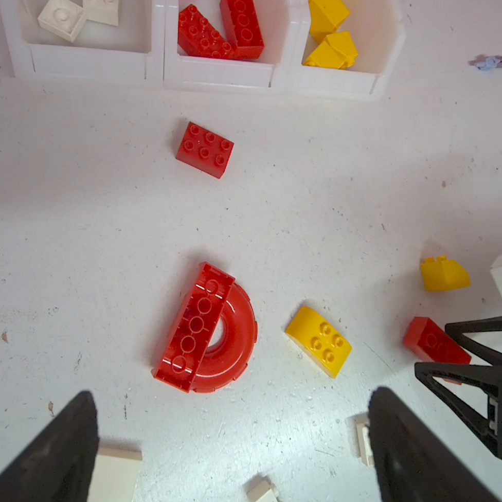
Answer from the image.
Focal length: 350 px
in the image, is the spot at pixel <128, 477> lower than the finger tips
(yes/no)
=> Yes.
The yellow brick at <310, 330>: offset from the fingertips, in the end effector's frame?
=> 7.7 centimeters to the right, 14.6 centimeters down, 18.1 centimeters forward.
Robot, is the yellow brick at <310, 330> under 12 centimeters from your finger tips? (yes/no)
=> No.
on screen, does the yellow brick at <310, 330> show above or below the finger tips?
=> Above.
